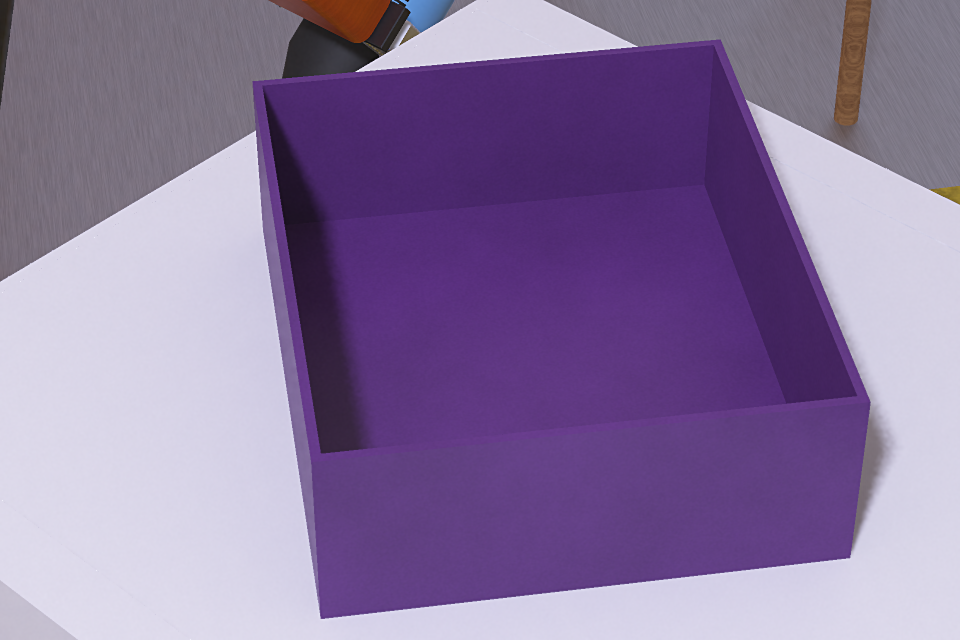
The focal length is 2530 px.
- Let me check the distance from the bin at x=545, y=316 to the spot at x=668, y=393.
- The actual distance between the bin at x=545, y=316 and the spot at x=668, y=393 is close to 44mm.
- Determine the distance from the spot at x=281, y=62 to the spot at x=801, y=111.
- A straight line from the spot at x=281, y=62 to the spot at x=801, y=111 would be 620mm long.
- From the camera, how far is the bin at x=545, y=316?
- The range from the camera to the bin at x=545, y=316 is 683mm.
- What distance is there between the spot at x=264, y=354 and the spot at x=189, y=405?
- As the crow flies, the spot at x=264, y=354 to the spot at x=189, y=405 is 27mm.
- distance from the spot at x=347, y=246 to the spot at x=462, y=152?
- The segment joining the spot at x=347, y=246 and the spot at x=462, y=152 has a length of 42mm.
